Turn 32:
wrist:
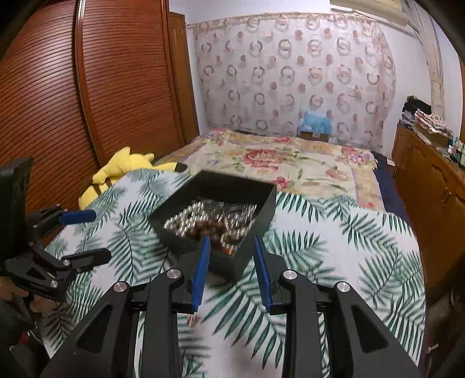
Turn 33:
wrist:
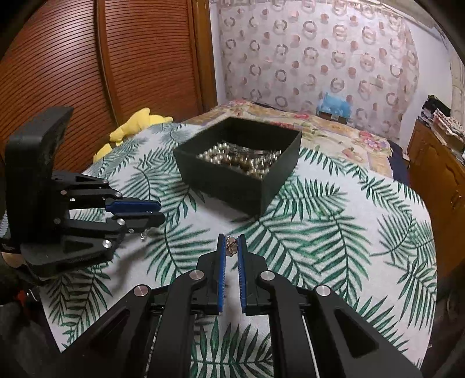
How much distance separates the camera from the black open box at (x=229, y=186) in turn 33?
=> 19.3 centimeters
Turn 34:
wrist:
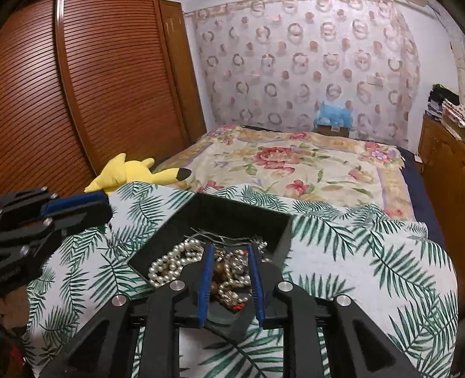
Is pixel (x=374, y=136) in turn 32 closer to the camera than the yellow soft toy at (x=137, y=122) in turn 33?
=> no
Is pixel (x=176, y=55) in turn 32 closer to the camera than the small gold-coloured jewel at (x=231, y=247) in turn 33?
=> no
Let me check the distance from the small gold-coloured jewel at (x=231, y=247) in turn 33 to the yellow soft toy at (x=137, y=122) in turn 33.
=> 72.2 centimeters
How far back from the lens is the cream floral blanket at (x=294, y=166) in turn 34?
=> 93.1 centimeters
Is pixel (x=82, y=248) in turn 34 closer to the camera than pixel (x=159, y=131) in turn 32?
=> yes
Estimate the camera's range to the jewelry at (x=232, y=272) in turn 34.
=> 18.8 centimeters
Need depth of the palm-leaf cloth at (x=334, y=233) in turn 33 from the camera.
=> 17.3 centimeters
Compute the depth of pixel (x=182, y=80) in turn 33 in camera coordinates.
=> 105.3 centimeters
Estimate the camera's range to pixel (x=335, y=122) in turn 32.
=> 156.9 centimeters
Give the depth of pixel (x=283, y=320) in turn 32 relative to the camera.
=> 14.7 centimeters
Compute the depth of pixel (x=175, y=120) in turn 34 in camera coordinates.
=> 124.3 centimeters
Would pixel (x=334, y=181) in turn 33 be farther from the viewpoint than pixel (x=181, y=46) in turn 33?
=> no
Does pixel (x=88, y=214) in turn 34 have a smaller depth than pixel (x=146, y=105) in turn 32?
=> yes
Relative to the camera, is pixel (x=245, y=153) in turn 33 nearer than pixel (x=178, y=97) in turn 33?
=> yes
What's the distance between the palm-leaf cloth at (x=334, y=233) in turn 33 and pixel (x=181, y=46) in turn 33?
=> 138.4 centimeters
